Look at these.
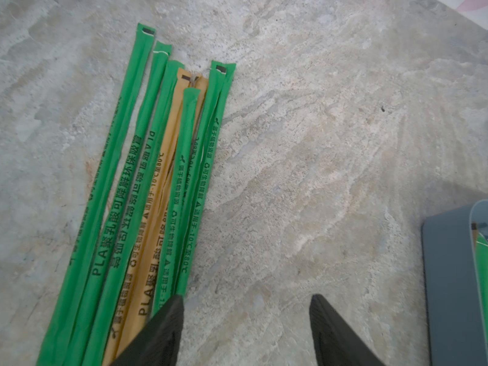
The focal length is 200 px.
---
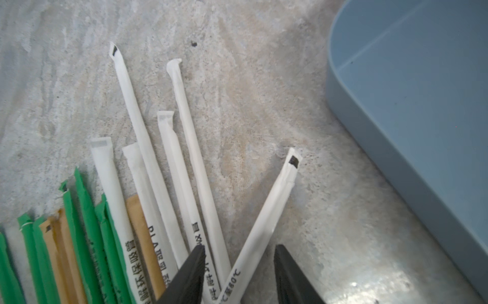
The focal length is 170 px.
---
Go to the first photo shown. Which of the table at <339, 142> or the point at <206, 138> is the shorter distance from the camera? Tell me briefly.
Going with the point at <206, 138>.
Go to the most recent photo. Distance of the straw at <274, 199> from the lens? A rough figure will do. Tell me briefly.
It's roughly 10 cm from the lens.
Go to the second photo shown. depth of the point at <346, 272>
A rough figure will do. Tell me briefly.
9 cm or so.
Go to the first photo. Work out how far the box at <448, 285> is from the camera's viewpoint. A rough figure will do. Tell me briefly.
Maybe 15 cm.
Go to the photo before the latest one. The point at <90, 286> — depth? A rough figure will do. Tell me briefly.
The camera is 13 cm from the point at <90, 286>.
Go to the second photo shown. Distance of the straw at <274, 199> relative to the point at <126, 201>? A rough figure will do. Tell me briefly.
They're about 11 cm apart.
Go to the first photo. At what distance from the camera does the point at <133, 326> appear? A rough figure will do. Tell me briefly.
About 12 cm from the camera.
